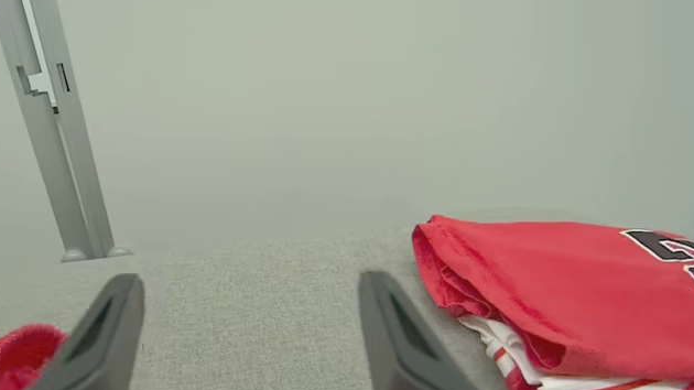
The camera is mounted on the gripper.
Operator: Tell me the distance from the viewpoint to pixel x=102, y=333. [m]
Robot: Approx. 0.084 metres
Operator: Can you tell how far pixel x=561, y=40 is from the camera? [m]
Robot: Approx. 0.784 metres
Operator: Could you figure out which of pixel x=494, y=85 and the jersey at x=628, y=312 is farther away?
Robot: Pixel x=494, y=85
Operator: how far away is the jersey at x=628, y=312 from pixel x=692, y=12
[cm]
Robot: Approx. 63.6 centimetres
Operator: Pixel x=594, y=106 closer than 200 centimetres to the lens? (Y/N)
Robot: Y
